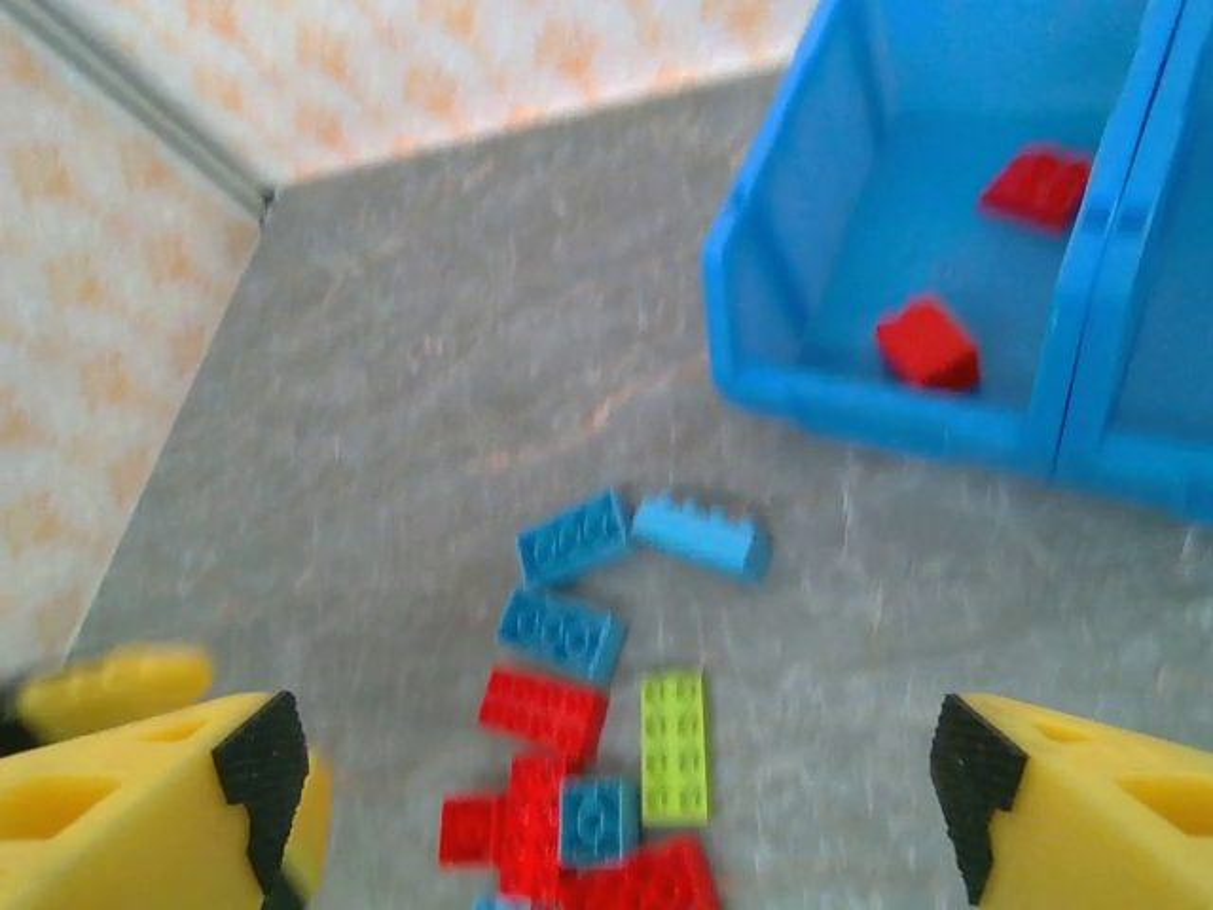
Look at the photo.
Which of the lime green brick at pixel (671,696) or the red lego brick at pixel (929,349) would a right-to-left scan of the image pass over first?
the red lego brick
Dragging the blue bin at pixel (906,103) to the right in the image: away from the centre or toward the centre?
away from the centre
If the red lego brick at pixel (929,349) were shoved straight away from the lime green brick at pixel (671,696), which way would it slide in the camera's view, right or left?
right
